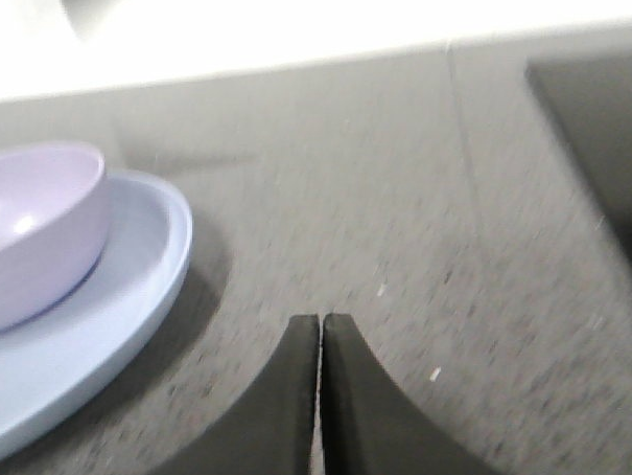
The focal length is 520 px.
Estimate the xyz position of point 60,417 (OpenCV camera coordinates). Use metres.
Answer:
(-0.093, 0.065, 0.193)

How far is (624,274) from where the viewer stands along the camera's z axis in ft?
0.753

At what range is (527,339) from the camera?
20.8 centimetres

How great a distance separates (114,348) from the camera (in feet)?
0.647

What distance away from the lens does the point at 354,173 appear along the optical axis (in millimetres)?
351

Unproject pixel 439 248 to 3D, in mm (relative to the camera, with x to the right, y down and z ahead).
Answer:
(64, 6, 267)

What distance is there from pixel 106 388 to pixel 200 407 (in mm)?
46

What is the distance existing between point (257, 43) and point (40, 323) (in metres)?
0.415

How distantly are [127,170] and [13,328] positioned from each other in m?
0.191

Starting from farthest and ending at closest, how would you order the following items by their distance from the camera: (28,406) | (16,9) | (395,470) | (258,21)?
(16,9), (258,21), (28,406), (395,470)

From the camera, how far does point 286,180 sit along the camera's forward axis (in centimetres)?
35.9

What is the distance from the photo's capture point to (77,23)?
23.51 inches

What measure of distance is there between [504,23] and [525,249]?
1.179 ft

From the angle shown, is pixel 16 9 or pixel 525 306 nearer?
pixel 525 306

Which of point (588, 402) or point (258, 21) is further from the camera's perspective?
point (258, 21)

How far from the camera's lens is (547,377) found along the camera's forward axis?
19.3 cm

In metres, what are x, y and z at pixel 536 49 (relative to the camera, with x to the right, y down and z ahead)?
(0.213, -0.181, 0.496)

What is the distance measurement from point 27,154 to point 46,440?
0.180 meters

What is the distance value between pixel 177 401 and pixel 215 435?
15.1 cm

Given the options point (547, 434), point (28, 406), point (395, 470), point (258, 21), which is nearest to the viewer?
point (395, 470)

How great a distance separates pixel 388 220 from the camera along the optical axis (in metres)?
0.296

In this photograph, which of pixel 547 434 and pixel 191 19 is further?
pixel 191 19

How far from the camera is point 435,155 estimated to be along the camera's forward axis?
0.354m
